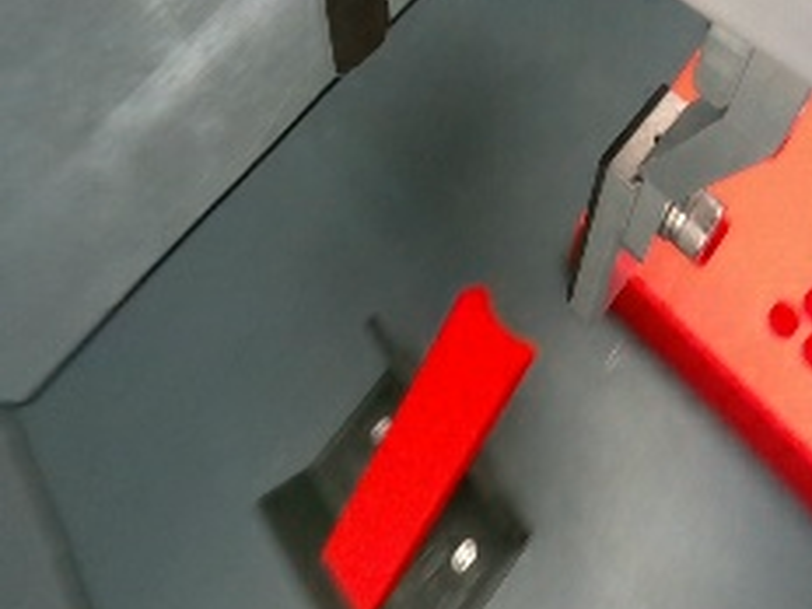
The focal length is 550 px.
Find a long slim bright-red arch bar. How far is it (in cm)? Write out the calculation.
Pixel: (474, 365)
Endpoints: (346, 596), (497, 324)
Span in pixels = √((497 − 346)² + (596 − 324)²) = 311 px
Actual span ≈ 15.1 cm
Distance = focal length × actual span / span in pixels = 550 × 15.1 / 311 = 26.7 cm
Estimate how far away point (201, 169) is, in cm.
40.9
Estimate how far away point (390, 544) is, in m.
0.287
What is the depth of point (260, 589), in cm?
33.6
